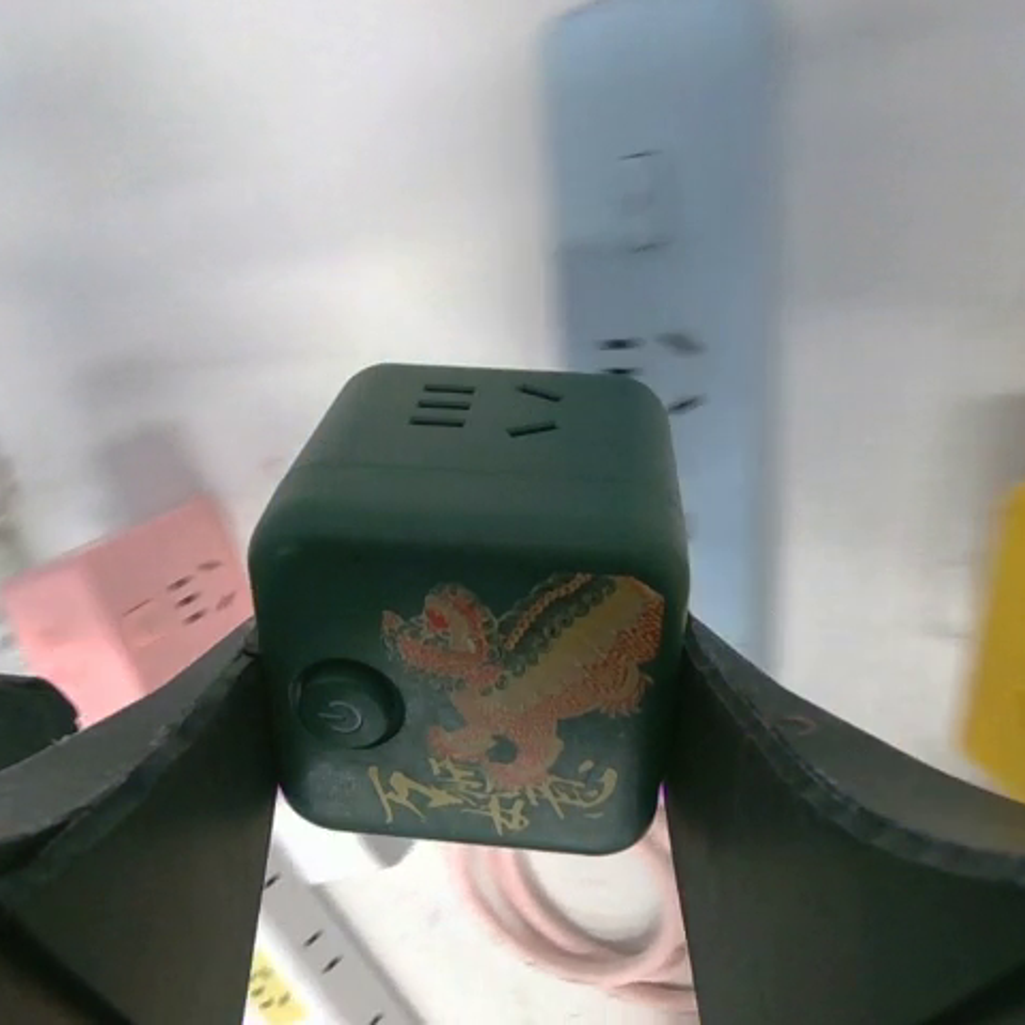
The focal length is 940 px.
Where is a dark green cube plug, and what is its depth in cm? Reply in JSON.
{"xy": [470, 545], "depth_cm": 10.9}
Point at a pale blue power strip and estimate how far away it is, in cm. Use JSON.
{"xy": [658, 65], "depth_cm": 20.6}
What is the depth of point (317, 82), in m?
0.252
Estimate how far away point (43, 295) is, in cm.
34.0
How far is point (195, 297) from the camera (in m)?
0.301
